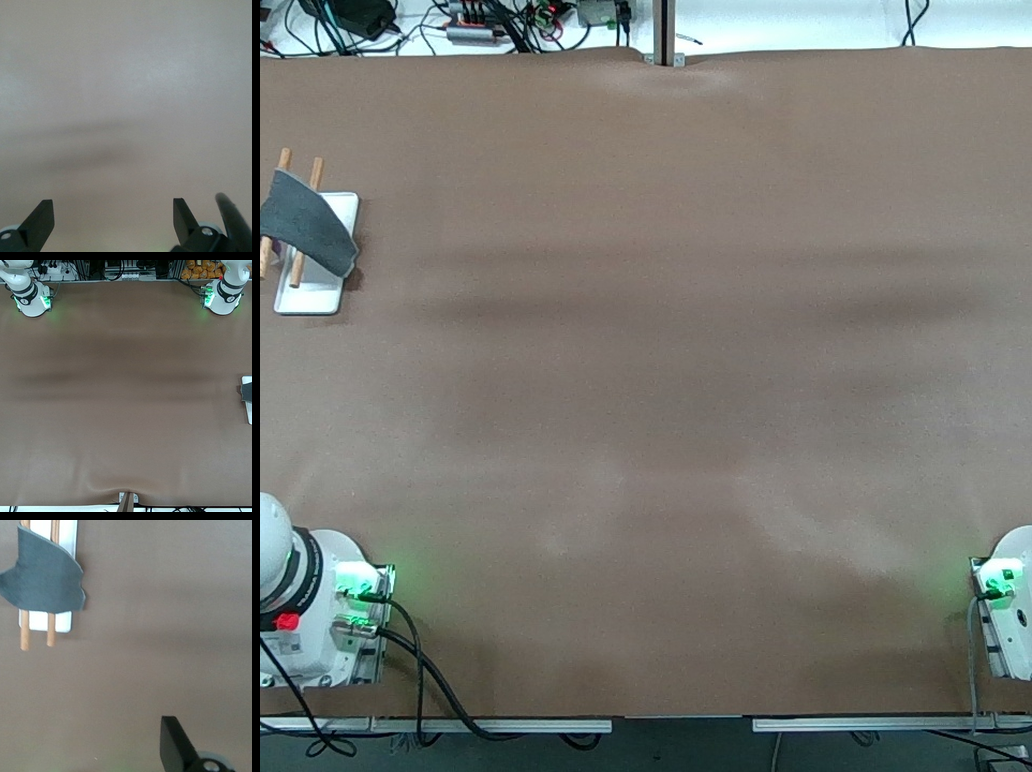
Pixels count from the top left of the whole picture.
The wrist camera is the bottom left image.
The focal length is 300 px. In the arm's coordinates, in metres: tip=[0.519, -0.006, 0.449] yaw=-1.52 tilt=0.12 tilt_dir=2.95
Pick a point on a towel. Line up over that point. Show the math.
Towel: at (39, 575)
Going straight down, the gripper lands at: (93, 604)
Offset right in the image ≈ -0.081 m
Offset up in the image ≈ 0.067 m
Image right, in the arm's axes = (cos(yaw), sin(yaw)) = (cos(-1.52), sin(-1.52)) = (0.051, -0.999)
Image up, in the arm's axes = (-sin(yaw), cos(yaw)) = (0.999, 0.051)
Move = offset right × image right + offset up × image up = -0.081 × (0.051, -0.999) + 0.067 × (0.999, 0.051) = (0.063, 0.084) m
New position = tip + move = (0.519, -0.006) + (0.063, 0.084) = (0.582, 0.078) m
Length of the move = √(0.063² + 0.084²) = 0.105 m
Already lined up (within 0.02 m)? 0.105 ≥ 0.02, so no
